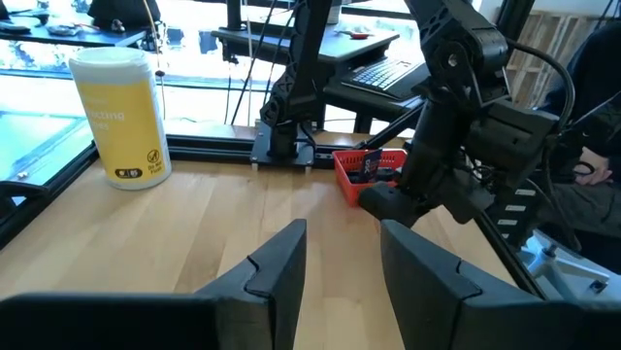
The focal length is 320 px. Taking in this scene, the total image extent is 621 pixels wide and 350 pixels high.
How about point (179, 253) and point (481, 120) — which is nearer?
point (481, 120)

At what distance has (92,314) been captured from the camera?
0.035 meters

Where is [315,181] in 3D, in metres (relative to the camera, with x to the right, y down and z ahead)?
(0.005, 0.006, 0.617)

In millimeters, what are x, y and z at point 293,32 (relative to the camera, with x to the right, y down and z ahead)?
(-32, -231, 498)

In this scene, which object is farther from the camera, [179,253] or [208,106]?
[208,106]

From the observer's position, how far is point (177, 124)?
724mm

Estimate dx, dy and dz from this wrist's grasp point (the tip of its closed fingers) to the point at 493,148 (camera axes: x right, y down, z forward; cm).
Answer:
(17.4, -5.0, 20.9)

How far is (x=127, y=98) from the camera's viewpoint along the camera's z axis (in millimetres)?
456

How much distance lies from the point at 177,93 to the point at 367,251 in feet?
10.229

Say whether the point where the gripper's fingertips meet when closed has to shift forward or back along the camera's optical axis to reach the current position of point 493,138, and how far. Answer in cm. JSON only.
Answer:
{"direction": "forward", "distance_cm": 20.7}

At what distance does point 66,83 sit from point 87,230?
11.789ft

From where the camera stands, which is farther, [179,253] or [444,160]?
[179,253]

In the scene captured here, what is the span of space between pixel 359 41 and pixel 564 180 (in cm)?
73.3

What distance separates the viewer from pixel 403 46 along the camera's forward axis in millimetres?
1368

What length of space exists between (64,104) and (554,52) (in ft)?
15.237

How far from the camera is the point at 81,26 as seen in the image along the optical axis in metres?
1.703

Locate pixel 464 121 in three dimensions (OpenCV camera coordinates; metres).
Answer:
(0.165, -0.062, 0.341)

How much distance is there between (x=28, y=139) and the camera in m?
2.208

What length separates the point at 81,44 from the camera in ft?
5.090

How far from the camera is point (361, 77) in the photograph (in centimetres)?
92.1

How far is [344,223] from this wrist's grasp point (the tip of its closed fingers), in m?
0.419

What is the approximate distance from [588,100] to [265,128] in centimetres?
102.6

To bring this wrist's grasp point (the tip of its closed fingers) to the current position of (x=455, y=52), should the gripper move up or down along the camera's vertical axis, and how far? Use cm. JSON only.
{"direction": "up", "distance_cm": 14.4}

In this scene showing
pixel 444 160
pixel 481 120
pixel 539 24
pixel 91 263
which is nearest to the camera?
pixel 481 120

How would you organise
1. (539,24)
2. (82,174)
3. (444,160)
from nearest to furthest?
(444,160) → (82,174) → (539,24)

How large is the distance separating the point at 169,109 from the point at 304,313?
2.807m

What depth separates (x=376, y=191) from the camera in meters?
0.375
